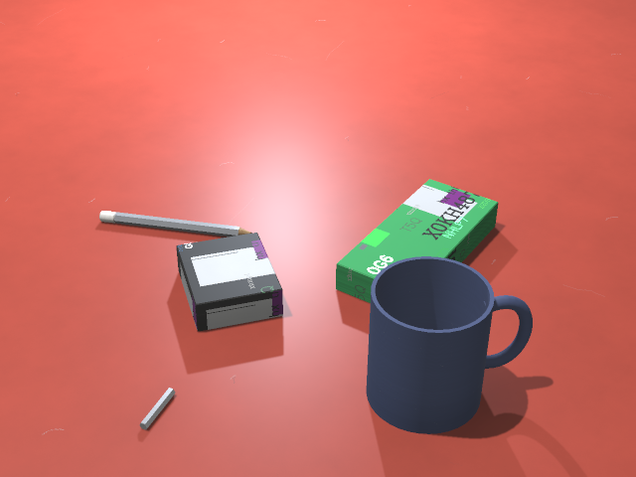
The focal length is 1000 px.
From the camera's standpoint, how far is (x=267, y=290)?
81.1 centimetres

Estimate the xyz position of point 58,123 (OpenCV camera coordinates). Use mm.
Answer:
(-283, -125, 1097)

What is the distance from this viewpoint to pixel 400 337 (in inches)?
26.69

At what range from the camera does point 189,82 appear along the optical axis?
118.2 centimetres

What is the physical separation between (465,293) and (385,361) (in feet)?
0.280

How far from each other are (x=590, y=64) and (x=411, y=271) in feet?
2.022

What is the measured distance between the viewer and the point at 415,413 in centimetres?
71.1

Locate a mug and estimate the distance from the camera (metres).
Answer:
[433,362], 0.681 metres

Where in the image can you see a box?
(418,233)

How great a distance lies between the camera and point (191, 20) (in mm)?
1335

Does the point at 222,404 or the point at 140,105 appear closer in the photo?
the point at 222,404

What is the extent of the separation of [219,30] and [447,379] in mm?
752

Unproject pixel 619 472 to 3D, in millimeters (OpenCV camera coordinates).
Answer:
(211, 163, 692)

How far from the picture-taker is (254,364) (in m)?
0.781

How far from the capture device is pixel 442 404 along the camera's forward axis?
2.314 ft

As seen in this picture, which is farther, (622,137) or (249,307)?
(622,137)

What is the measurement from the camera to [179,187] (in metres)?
0.993

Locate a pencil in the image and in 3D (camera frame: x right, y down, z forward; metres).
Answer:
(171, 224), at (-0.135, -0.013, 0.925)

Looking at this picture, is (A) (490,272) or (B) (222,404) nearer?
(B) (222,404)

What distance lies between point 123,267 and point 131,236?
4.9 cm
